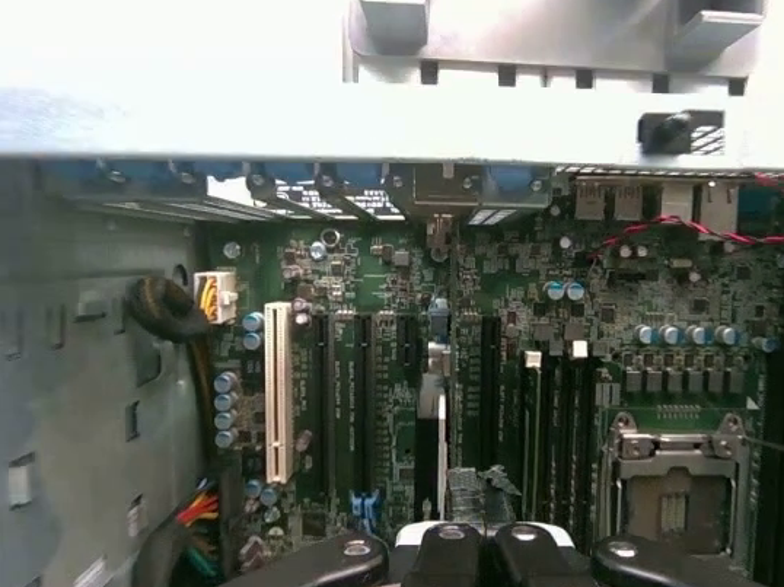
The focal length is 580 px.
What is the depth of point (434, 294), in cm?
28.0
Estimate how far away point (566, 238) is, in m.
0.27
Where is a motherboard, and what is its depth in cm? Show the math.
Location: (576, 350)
Edges: (213, 358), (765, 377)
Size in pixels = √((765 − 213)² + (377 − 358)²) = 552 px
Real size ≈ 27.5 cm
Distance from the camera = focal length × real size ÷ size in pixels = 580 × 27.5 ÷ 552 = 28.9 cm
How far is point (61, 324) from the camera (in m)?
0.18
